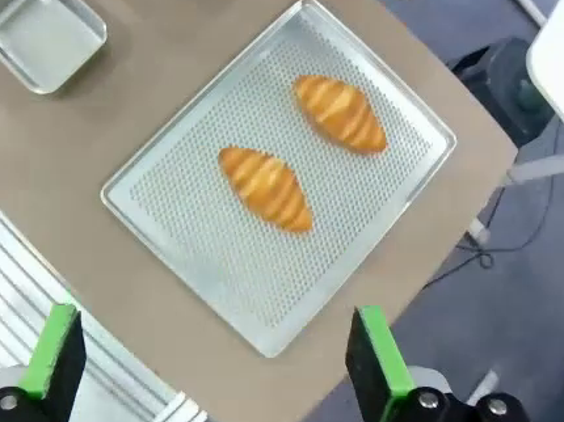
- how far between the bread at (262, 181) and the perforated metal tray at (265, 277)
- 12.6 centimetres
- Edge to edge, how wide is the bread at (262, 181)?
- 6.8 centimetres
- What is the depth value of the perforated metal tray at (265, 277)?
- 59.3 centimetres
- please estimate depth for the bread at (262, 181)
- 56.1 centimetres
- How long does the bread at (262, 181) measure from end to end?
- 12.4 centimetres
